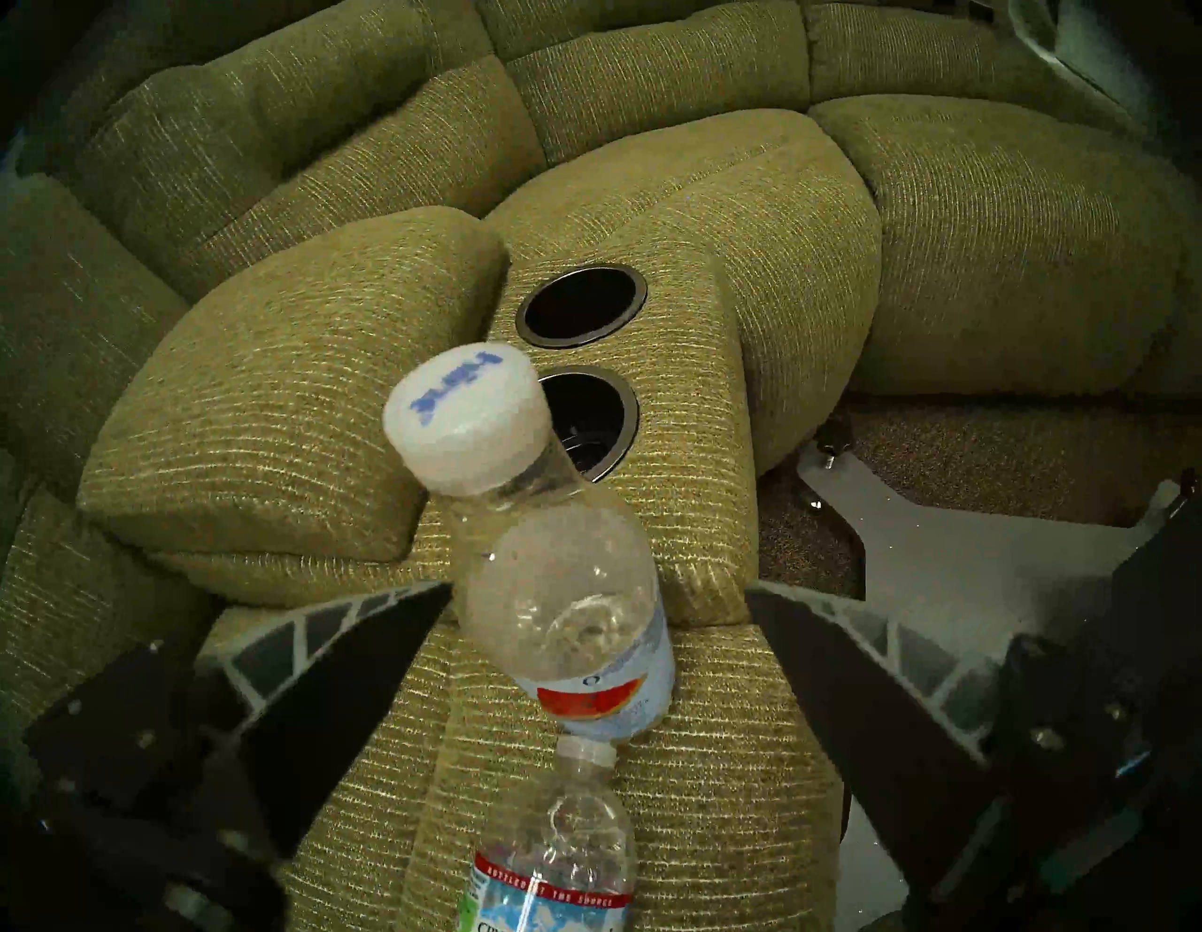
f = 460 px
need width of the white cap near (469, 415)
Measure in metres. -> The white cap near (469, 415): about 0.032 m.
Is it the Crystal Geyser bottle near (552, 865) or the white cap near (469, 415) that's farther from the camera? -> The Crystal Geyser bottle is the farther one.
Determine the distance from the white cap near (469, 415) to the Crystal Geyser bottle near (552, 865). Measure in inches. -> They're about 6.8 in apart.
